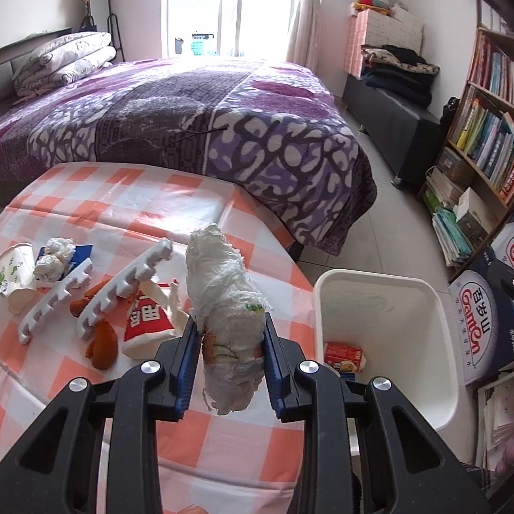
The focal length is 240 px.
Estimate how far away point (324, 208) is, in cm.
39.3
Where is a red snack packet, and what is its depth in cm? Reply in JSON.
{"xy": [343, 358], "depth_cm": 42.8}
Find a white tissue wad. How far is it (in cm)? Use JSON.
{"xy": [229, 307], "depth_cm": 9.5}
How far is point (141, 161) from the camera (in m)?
0.442
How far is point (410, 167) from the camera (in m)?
0.813
